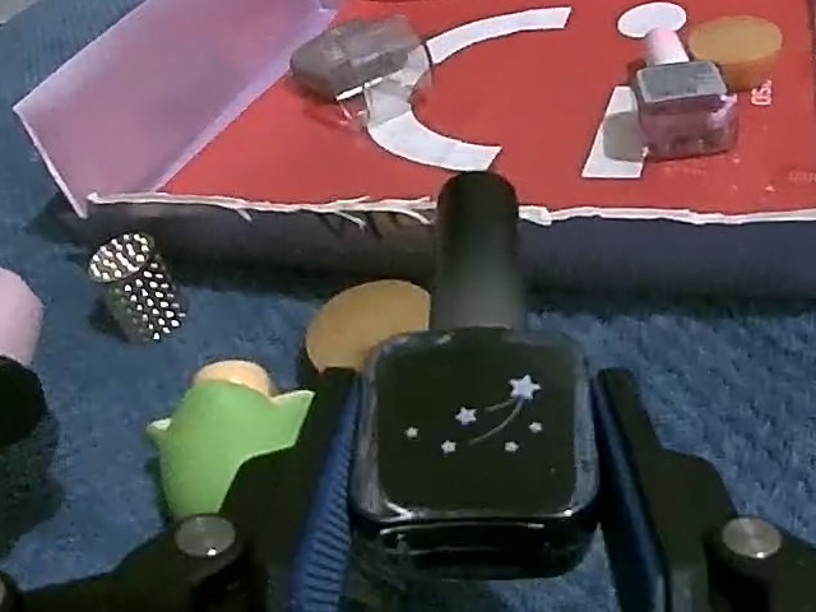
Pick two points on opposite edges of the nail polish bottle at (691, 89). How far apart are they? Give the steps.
Actual span ≈ 3.2 cm
Endpoints: (635, 97), (725, 85)
Span in pixels = sqrt((725 - 635)^2 + (97 - 85)^2) = 91 px
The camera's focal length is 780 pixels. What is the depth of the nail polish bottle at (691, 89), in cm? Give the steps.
Depth = focal length * actual span / span in pixels = 780 * 3.2 / 91 = 27.4 cm
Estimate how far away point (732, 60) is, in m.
0.28
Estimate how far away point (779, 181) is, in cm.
24.2
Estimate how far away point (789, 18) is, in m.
0.33
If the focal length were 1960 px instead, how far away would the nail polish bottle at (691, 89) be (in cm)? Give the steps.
Depth = focal length * actual span / span in pixels = 1960 * 3.2 / 91 = 68.9 cm
